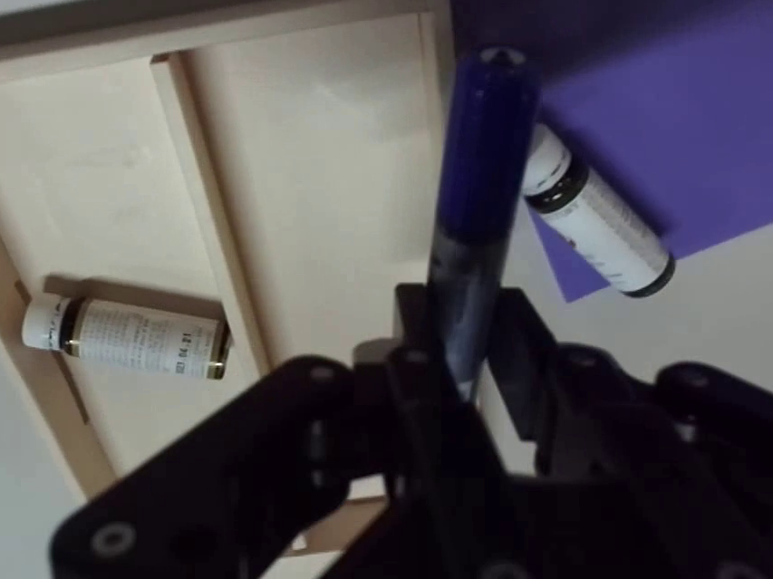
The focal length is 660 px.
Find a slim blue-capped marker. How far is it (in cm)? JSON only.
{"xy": [495, 91], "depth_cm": 13.6}
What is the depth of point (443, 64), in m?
0.201
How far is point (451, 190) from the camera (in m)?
0.149
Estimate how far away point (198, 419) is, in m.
0.309
